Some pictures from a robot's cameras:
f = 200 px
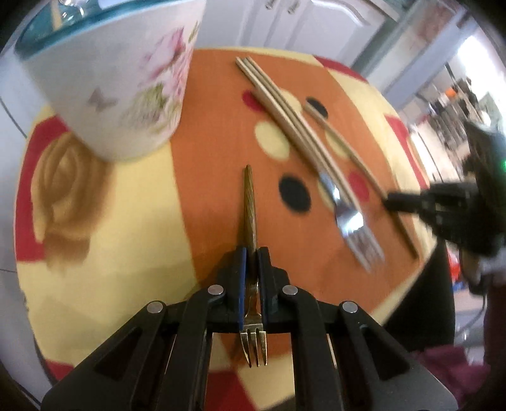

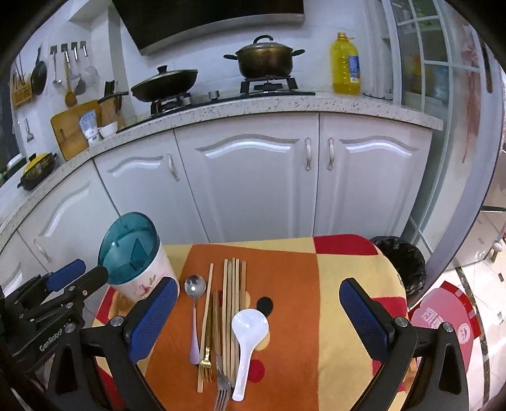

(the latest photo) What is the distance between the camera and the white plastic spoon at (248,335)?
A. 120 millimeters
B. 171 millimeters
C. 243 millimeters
C

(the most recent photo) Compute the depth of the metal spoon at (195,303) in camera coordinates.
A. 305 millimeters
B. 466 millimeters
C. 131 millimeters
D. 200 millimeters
A

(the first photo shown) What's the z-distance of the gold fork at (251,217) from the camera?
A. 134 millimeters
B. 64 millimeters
A

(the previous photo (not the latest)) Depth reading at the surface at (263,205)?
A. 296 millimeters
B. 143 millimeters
B

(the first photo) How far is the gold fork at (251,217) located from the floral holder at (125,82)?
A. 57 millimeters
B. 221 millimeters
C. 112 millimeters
C

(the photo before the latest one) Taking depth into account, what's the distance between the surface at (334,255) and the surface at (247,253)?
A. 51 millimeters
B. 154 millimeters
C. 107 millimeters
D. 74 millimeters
D

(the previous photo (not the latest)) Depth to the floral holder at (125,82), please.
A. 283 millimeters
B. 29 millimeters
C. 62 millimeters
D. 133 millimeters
C

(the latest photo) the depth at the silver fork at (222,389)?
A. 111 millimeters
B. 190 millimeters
B

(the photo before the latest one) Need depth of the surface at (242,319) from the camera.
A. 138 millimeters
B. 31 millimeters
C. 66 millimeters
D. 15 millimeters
C

